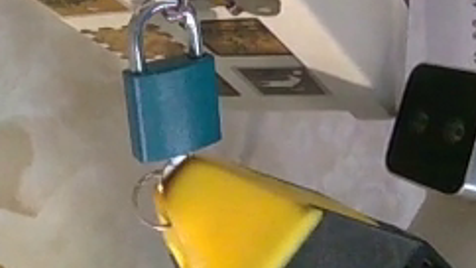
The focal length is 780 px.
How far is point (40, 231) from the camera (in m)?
0.226
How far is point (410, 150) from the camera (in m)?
0.260
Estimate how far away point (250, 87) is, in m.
0.276
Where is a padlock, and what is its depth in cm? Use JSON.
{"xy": [174, 97], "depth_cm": 20.0}
